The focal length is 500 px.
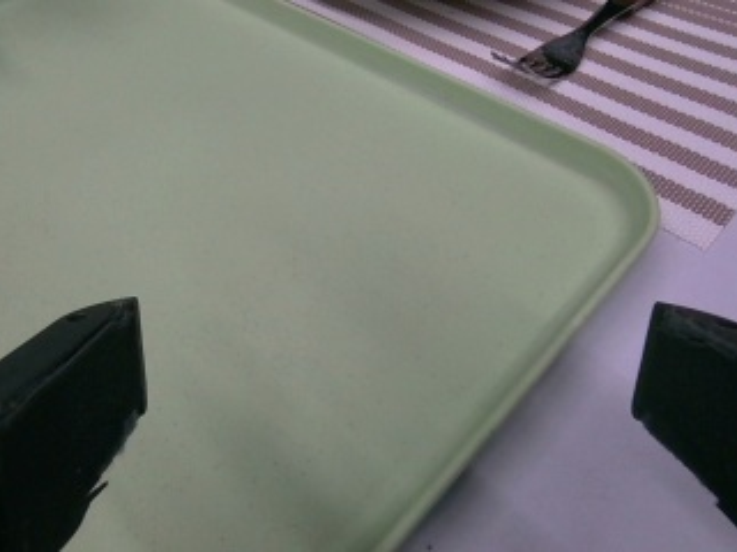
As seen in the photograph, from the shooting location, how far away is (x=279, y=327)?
156 mm

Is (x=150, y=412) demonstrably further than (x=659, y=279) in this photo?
No

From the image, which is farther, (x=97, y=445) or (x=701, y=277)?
(x=701, y=277)

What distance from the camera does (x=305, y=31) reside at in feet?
0.848

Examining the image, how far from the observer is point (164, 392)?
14.3cm

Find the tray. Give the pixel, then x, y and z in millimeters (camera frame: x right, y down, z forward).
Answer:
[196, 196], at (-67, -31, 192)

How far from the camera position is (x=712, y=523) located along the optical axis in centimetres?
12.5

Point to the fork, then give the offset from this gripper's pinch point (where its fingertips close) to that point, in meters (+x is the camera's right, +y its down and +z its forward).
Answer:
[572,40], offset (0.100, -0.125, 0.144)

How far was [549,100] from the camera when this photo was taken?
232 mm

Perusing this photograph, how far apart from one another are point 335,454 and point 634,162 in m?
0.165

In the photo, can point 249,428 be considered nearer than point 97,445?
No

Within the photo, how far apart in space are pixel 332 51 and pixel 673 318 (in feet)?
0.711

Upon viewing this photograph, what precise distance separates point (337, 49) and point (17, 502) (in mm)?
241

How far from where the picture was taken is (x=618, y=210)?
18.4 cm

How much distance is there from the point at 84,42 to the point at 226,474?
25.9 cm

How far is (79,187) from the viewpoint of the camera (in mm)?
196

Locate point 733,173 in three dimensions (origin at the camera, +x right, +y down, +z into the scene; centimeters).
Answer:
(14.1, -4.0, 20.2)

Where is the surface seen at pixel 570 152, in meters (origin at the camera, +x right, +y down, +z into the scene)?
(0.077, -0.047, 0.196)

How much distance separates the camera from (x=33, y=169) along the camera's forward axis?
20.4 centimetres
